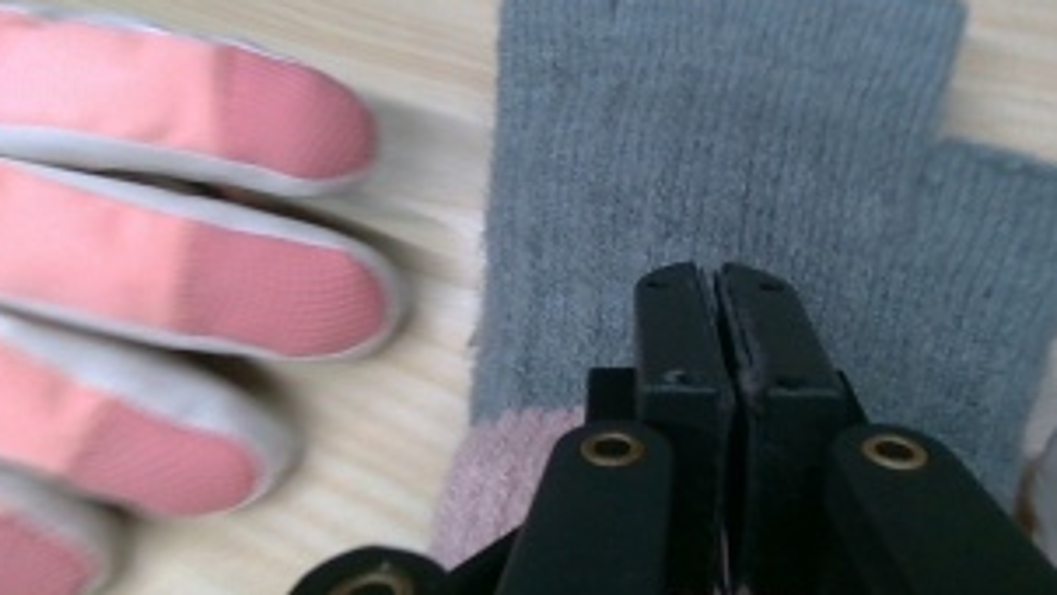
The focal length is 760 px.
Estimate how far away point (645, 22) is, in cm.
15.2
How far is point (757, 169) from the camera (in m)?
0.140
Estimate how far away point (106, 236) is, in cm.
13.4
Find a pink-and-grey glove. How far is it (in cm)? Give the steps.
Location: (75, 271)
Edge pixels: (147, 29), (147, 512)
Span in pixels = 512 - 29 = 483 px
Actual span ≈ 8.9 cm
Depth = focal length * actual span / span in pixels = 760 * 8.9 / 483 = 14.0 cm
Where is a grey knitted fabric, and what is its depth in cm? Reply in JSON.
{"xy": [722, 89], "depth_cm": 14.5}
